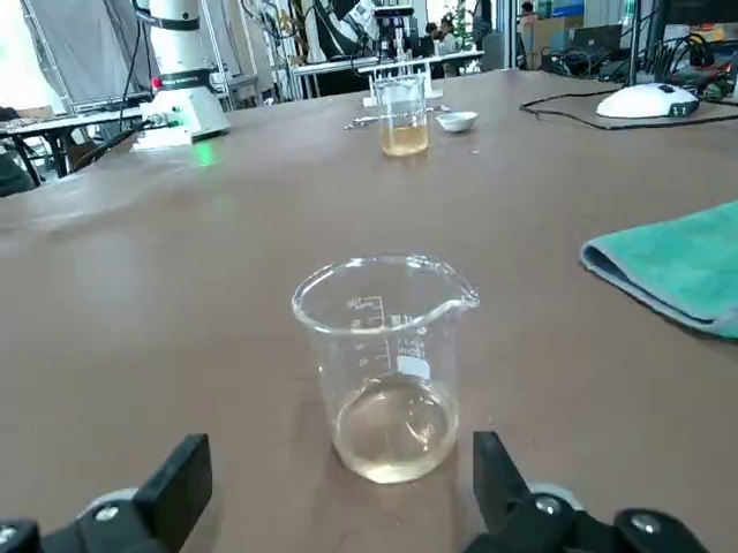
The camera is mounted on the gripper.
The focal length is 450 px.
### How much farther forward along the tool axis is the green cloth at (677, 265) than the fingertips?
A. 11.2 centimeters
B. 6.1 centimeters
A

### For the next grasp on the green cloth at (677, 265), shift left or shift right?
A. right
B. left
A

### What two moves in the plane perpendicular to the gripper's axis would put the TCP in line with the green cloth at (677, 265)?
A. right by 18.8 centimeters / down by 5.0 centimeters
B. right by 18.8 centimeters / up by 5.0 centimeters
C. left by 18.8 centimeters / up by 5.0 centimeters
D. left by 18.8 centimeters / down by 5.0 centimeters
B

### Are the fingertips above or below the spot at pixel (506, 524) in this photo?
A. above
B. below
A

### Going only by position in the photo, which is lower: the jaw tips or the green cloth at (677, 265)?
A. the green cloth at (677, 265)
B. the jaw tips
B

